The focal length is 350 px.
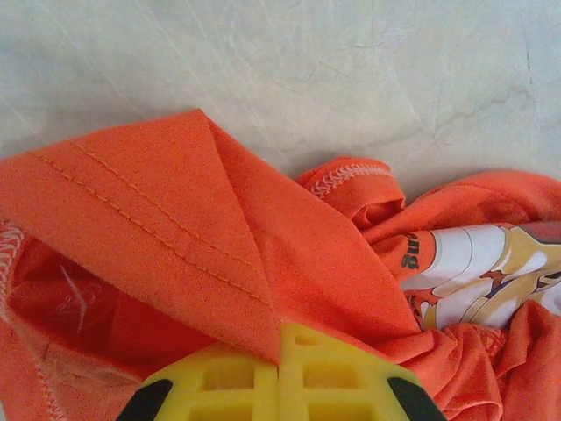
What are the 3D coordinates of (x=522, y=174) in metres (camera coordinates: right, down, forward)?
(0.134, -0.020, 0.184)

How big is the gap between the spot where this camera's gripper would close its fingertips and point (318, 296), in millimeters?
30

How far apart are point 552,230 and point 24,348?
0.23 meters

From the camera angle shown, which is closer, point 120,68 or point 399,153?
point 120,68

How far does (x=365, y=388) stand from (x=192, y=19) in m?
0.10

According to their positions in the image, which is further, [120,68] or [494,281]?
[494,281]

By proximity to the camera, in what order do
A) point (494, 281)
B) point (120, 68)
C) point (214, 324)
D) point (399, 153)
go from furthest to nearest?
point (494, 281) → point (399, 153) → point (120, 68) → point (214, 324)

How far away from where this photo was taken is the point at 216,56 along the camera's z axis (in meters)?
0.11

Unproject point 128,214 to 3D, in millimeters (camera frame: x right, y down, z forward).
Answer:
(-33, 1, 78)

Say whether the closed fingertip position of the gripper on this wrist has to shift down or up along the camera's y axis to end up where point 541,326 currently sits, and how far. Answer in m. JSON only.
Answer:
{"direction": "down", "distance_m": 0.033}

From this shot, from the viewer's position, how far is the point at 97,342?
107 millimetres

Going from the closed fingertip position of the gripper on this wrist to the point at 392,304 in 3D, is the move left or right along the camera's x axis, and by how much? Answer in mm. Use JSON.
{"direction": "right", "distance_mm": 44}

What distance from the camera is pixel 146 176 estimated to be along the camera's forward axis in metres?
0.09

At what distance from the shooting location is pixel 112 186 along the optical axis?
0.08 metres

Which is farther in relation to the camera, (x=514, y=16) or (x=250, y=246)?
(x=514, y=16)

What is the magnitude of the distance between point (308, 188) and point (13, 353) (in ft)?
0.34

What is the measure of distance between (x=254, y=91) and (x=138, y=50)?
0.04 meters

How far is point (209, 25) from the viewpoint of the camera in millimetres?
104

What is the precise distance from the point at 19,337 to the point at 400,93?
15.9 centimetres

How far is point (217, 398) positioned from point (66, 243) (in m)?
0.04

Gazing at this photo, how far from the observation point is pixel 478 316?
0.643ft

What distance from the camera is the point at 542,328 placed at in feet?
0.66

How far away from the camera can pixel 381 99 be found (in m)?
0.14

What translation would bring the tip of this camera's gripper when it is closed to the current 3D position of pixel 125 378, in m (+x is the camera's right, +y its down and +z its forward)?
(-0.046, 0.015, 0.010)

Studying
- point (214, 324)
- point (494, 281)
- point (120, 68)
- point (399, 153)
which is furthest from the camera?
point (494, 281)

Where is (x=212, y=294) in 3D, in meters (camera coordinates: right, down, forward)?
(-0.014, 0.018, 0.076)

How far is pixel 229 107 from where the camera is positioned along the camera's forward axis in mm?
113
